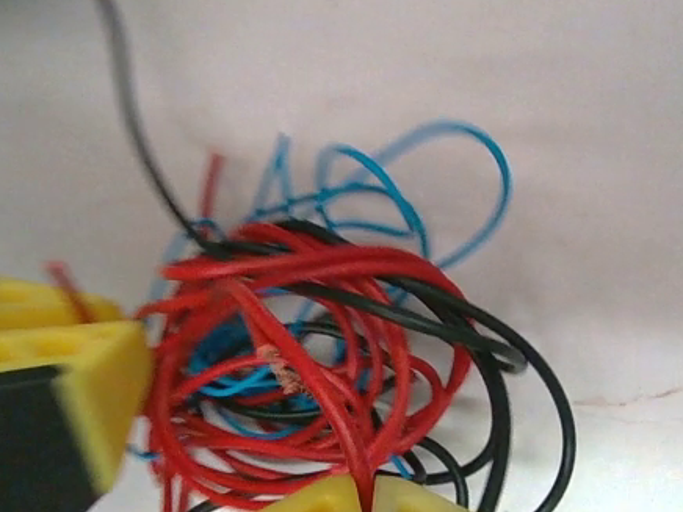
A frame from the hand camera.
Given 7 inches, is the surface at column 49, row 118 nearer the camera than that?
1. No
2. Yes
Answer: 1
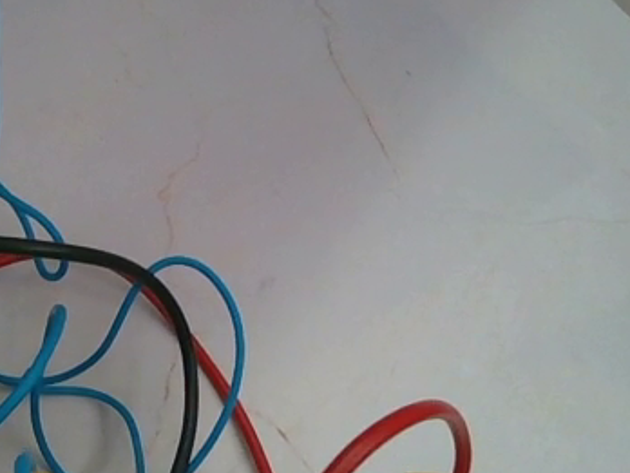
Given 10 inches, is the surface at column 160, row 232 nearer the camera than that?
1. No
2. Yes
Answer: 2
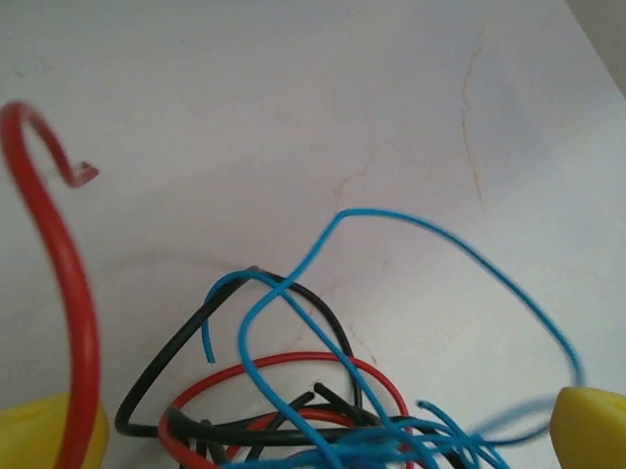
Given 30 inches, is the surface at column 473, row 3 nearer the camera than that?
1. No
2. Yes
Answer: 2
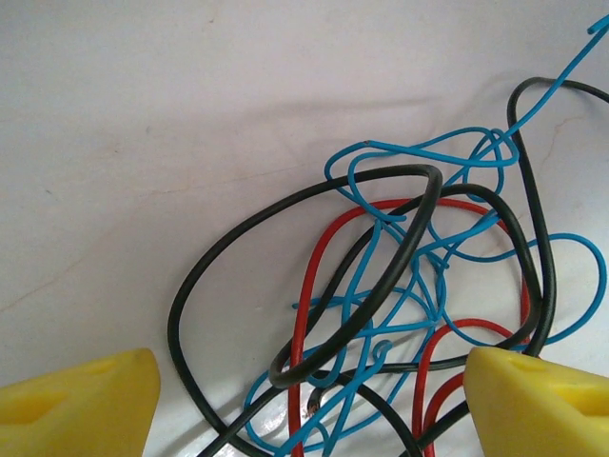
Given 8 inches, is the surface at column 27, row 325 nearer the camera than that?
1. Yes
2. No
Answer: 1
